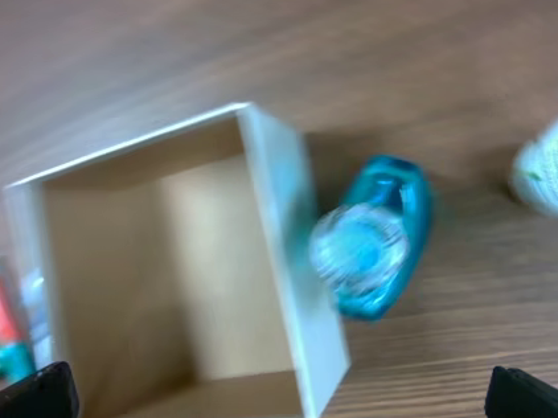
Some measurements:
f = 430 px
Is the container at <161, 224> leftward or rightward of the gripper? left
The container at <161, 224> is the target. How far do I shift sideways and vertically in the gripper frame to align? 0.118 m left, then 0.084 m down
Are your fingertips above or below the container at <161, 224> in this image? below
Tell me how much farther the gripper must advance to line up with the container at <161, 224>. approximately 0.275 m
